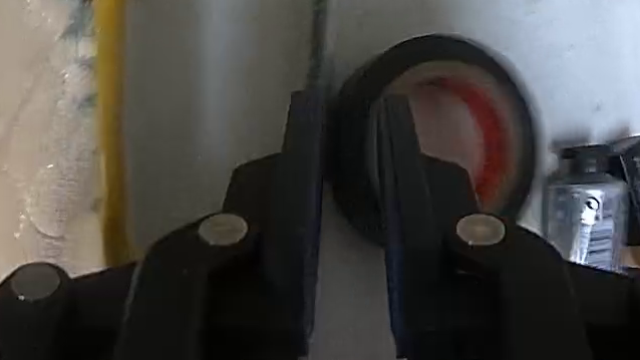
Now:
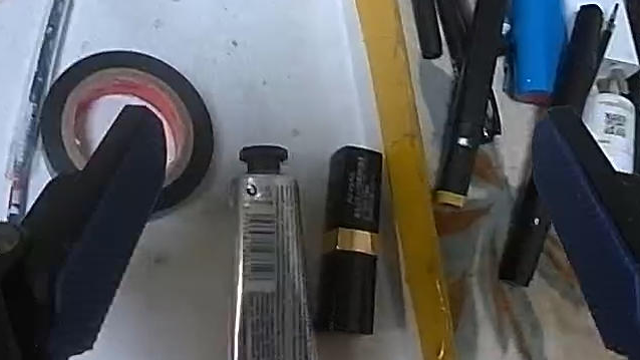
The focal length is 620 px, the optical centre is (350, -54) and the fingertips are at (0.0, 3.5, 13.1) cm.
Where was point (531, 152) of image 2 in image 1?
out of view
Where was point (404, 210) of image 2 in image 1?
out of view
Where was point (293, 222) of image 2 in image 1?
[626, 236]
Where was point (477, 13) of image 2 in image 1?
out of view
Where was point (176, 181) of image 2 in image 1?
[505, 191]
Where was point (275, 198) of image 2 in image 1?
[614, 210]
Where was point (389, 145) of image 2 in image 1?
out of view
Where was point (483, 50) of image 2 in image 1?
out of view
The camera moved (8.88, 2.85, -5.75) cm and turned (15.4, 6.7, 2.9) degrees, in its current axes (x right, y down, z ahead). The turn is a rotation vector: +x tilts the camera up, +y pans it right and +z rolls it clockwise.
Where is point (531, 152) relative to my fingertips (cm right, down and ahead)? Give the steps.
Match in image 1: out of view, so can't triangulate
Estimated depth: about 27.9 cm
Right of the camera: about 8.8 cm
Down from the camera: about 9.9 cm
From the fingertips = (right, down, depth) - fingertips = (8.8, 9.9, 27.9) - (0.0, 3.5, 13.1) = (8.8, 6.4, 14.8) cm
Between the fingers? no
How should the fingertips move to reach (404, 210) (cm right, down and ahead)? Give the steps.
Match in image 1: out of view, so can't triangulate
Estimated depth: about 21.5 cm
Right of the camera: about 2.0 cm
Down from the camera: about 9.8 cm
From the fingertips = (right, down, depth) - fingertips = (2.0, 9.8, 21.5) - (0.0, 3.5, 13.1) = (2.0, 6.3, 8.4) cm
Between the fingers? no
